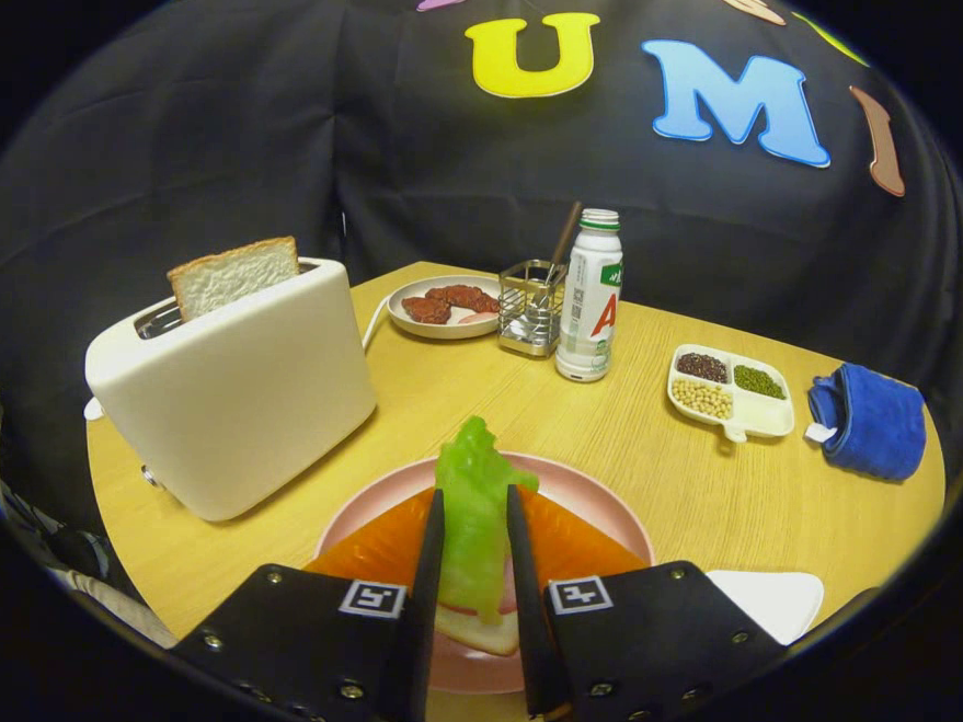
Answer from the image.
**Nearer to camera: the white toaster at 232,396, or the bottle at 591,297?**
The white toaster, by the look of it.

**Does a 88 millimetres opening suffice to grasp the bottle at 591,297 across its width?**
yes

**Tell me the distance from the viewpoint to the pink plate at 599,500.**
That's 0.225 metres.

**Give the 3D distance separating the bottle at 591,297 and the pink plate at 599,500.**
approx 0.216 metres

